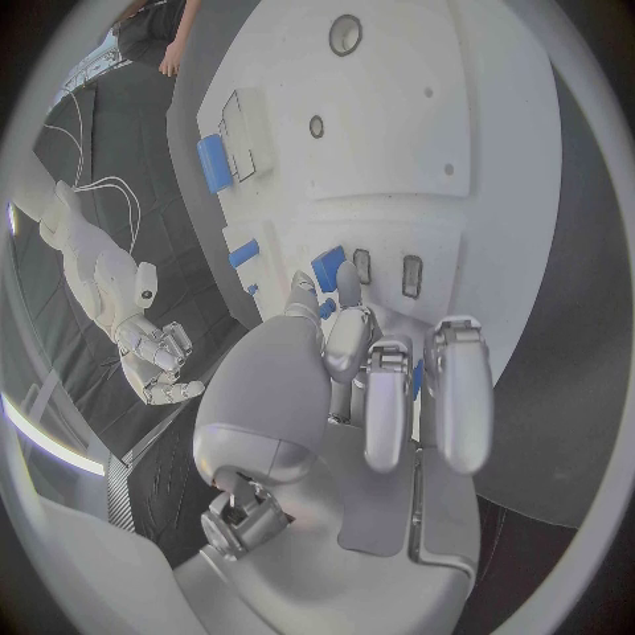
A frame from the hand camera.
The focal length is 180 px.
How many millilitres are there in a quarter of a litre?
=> 250 millilitres
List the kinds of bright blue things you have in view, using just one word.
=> Blocks
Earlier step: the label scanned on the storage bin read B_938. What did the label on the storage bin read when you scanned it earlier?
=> The storage bin's label read B_938.
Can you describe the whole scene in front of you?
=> My grey hand is reaching over a large white surface with several holes and slots, where some blue pieces are lying. Another white robot arm and hand is on the left, in front of dark fabric. Part of a person in dark clothing shows at the top left.
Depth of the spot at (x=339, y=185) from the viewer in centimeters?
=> ~10.4 centimetres
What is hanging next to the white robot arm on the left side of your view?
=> Thin white cables
